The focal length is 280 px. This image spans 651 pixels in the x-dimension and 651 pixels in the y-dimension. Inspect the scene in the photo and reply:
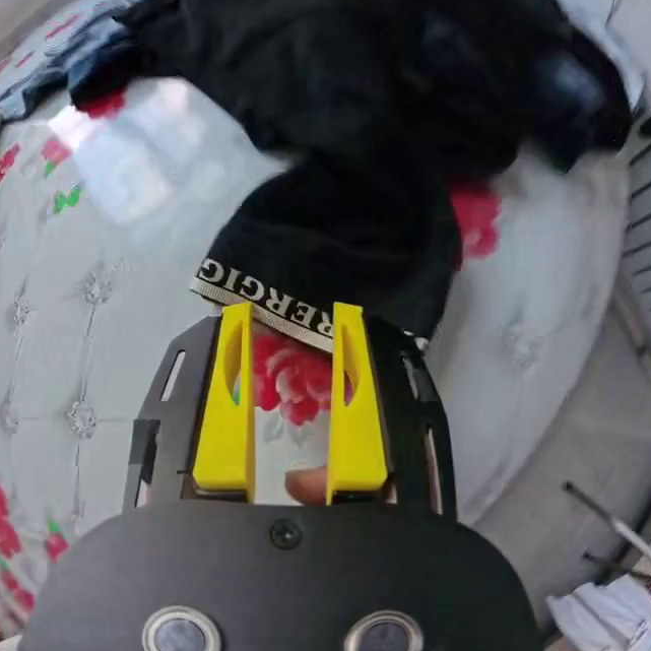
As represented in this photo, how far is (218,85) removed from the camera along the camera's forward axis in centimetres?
22.6

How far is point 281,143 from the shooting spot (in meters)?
0.224

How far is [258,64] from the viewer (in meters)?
0.192

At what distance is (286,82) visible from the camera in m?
0.186
